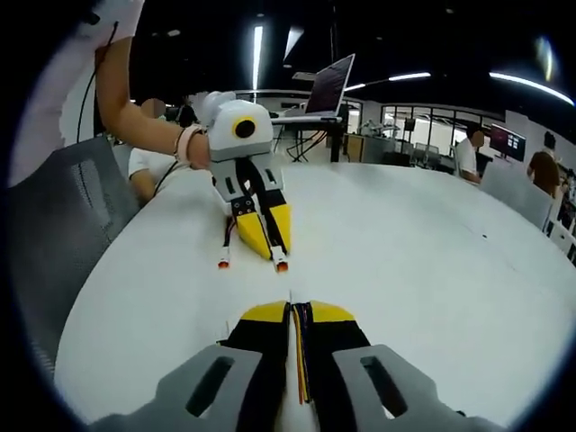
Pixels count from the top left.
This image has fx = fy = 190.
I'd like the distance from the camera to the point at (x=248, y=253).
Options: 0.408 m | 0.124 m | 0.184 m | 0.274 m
0.184 m
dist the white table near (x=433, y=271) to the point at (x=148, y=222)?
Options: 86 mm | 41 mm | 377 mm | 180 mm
377 mm
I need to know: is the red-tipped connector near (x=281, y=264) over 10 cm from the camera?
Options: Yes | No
Yes
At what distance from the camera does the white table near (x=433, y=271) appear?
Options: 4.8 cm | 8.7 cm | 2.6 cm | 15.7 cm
15.7 cm
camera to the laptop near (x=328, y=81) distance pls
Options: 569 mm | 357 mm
569 mm
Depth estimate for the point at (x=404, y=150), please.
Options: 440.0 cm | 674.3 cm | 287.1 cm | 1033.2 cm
440.0 cm
